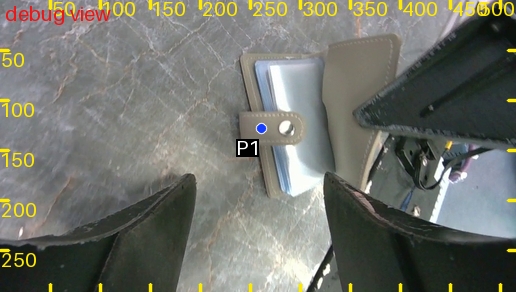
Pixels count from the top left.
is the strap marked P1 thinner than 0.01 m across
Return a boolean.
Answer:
false
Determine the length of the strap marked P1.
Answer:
0.042 m
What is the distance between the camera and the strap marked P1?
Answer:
0.167 m
